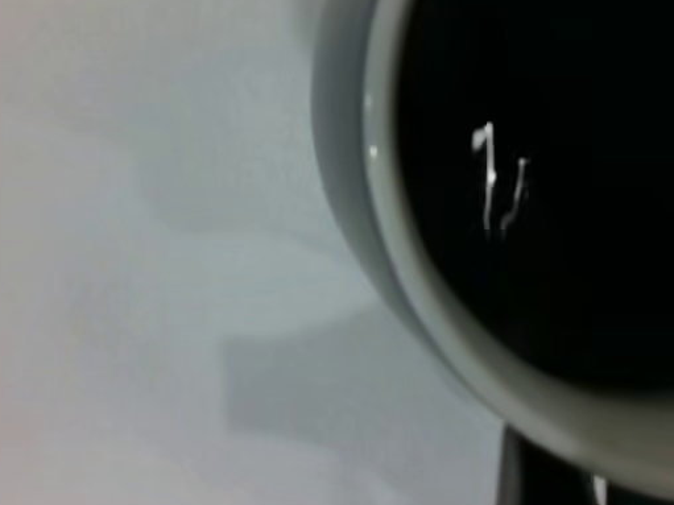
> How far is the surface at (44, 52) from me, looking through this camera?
18.3 cm
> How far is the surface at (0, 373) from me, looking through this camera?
19.5 cm
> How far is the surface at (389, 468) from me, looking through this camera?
20.0 cm
